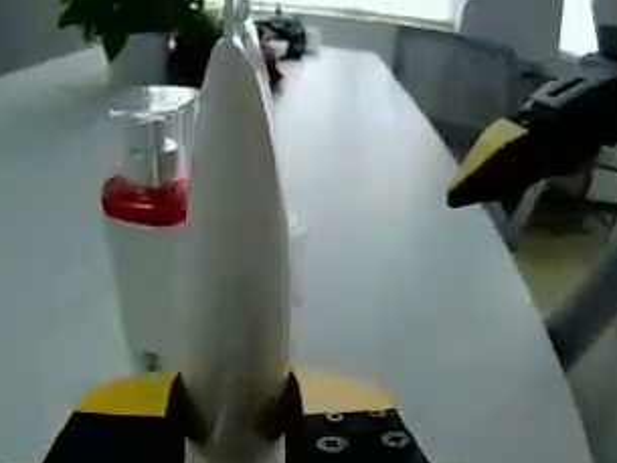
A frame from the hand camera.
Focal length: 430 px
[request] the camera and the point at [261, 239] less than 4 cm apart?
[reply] no
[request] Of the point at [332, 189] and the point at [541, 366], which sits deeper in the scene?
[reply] the point at [332, 189]
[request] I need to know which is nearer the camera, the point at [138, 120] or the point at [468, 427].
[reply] the point at [138, 120]
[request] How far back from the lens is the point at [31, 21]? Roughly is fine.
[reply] 183 cm
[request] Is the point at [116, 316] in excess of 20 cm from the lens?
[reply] yes
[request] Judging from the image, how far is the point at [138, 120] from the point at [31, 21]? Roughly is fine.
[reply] 251 cm
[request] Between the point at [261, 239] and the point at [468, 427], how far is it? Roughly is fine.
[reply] 21 cm
